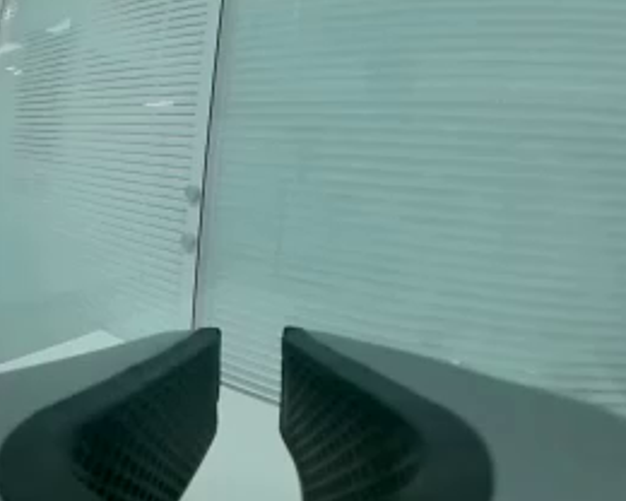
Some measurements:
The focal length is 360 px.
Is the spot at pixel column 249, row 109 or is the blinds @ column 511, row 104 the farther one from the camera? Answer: spot at pixel column 249, row 109
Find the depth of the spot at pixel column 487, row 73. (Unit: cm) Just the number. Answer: 50.1
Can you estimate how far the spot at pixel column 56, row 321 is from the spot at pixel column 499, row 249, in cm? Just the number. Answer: 108.4
